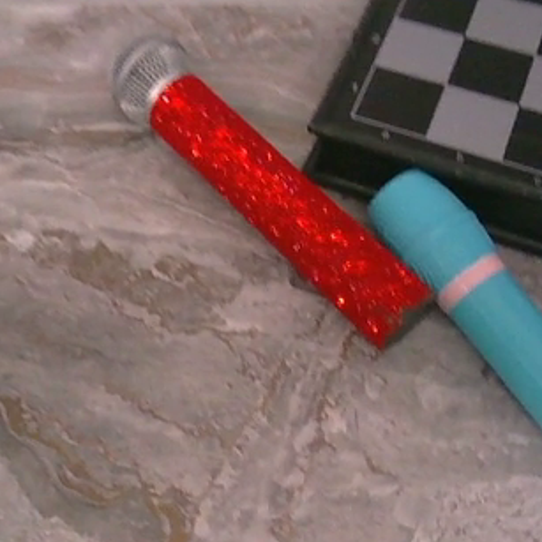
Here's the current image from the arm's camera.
- To tow the blue roll toward the nearer side edge of the picture, do you pull it left?
= no
- Suppose the image is mirrored across its horizontal midline. Is the blue roll then left or right of centre?
= right
